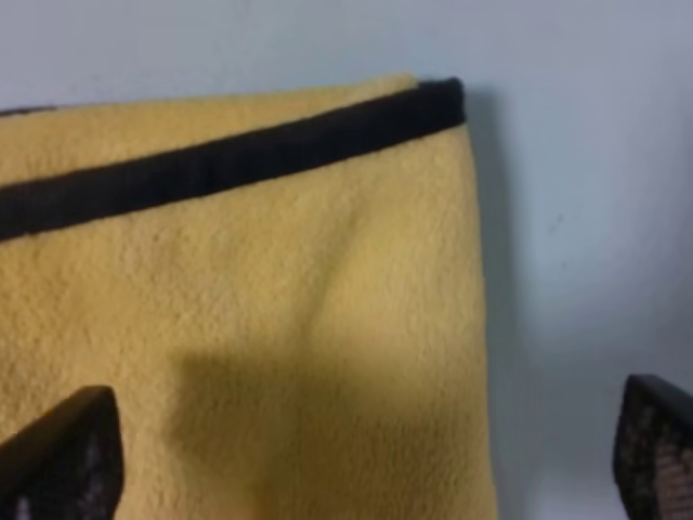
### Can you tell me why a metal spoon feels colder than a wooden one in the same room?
Metal conducts heat away from your hand faster than wood does, so it feels colder.

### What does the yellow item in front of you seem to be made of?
It seems to be made of a soft, fuzzy fabric.

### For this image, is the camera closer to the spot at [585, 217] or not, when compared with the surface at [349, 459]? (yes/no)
No

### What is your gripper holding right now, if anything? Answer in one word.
Nothing

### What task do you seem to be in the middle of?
I seem to be handling or folding a cloth on a flat surface.

